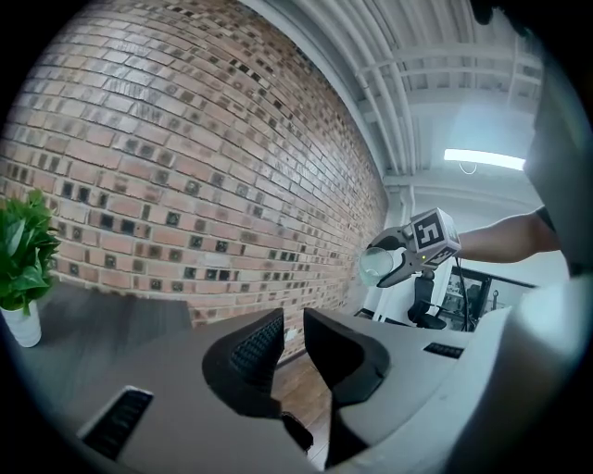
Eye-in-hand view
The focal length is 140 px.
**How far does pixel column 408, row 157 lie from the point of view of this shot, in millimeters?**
Maybe 1450 millimeters.

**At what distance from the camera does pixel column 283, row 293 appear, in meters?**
0.809 meters.

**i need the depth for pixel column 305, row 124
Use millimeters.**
About 682 millimeters from the camera.

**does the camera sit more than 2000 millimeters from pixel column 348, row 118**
No.

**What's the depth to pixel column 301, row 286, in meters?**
It's 0.915 meters away.

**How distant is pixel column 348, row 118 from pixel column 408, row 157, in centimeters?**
I get 113.4 centimeters.

